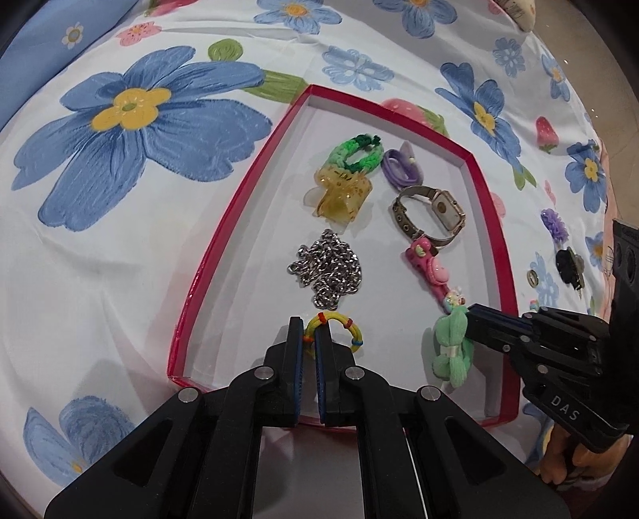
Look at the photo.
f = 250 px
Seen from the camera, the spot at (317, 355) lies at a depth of 89mm.
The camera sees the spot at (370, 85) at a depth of 282mm.
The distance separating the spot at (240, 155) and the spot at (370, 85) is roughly 255mm.
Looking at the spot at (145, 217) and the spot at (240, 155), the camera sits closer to the spot at (145, 217).
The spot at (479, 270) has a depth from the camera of 182mm.
